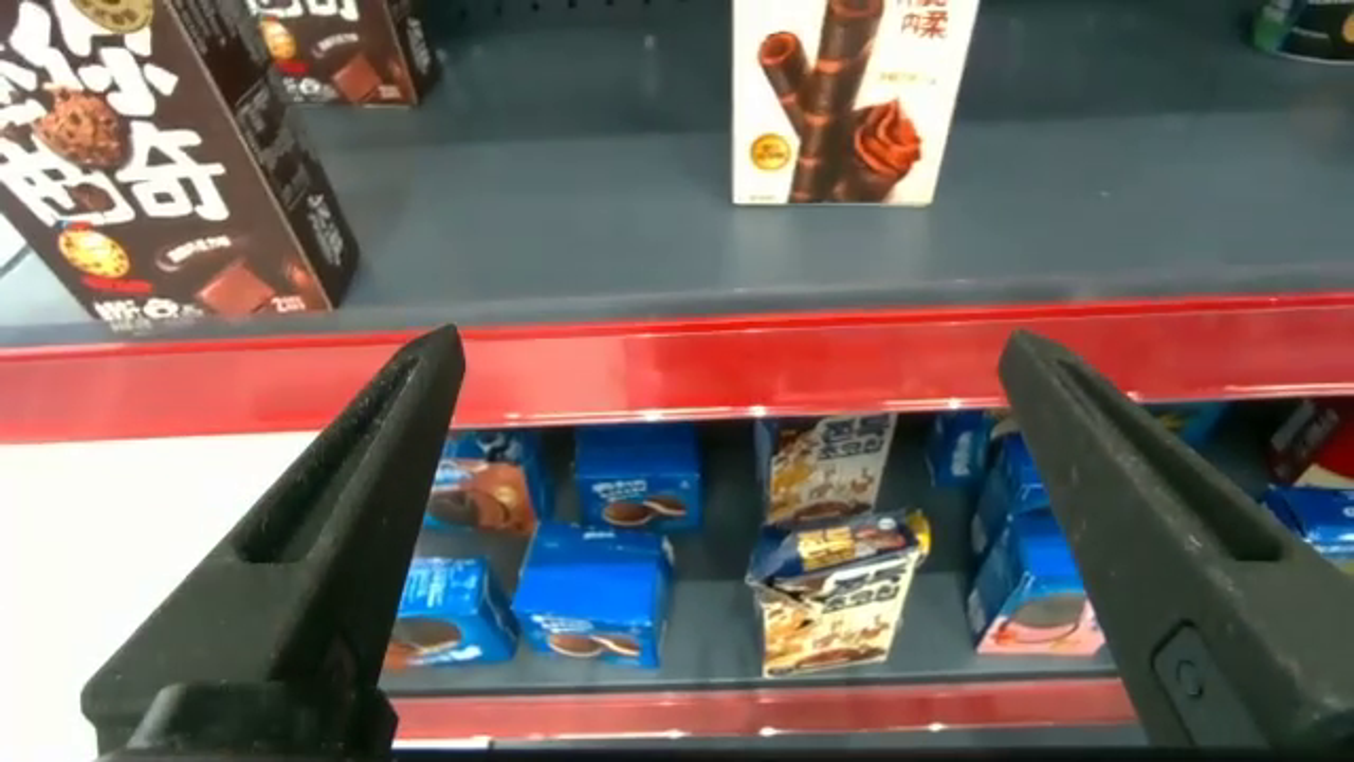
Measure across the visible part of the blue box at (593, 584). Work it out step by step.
Physical span: about 10.3 cm
Endpoints: (583, 656), (601, 530)
Span in the image = sqrt((601 - 583)^2 + (656 - 530)^2) = 127 px
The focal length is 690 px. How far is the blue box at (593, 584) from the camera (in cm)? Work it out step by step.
Distance = focal length * physical span / span in the image = 690 * 10.3 / 127 = 56.0 cm
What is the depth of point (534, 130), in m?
0.359
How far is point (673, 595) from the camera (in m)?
0.611
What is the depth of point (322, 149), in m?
0.356
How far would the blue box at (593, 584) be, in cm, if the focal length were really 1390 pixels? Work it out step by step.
Distance = focal length * physical span / span in the image = 1390 * 10.3 / 127 = 112.7 cm
